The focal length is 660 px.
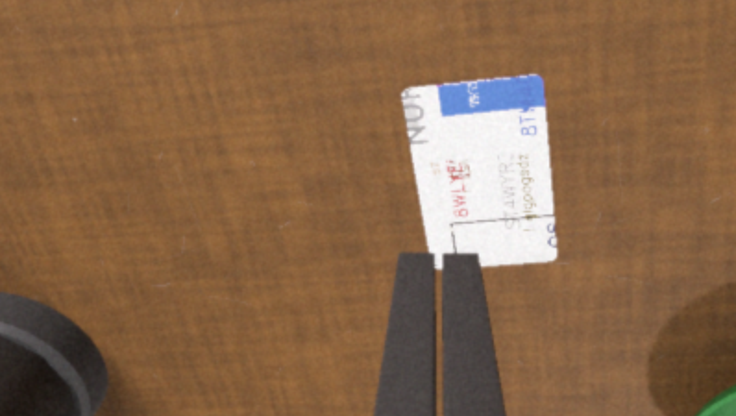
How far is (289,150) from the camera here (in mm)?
274

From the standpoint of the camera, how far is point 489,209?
274 millimetres

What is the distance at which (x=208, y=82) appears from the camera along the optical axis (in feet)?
0.861

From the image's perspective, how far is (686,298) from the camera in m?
0.284

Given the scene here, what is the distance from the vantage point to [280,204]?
0.948ft

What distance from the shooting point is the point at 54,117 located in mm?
282
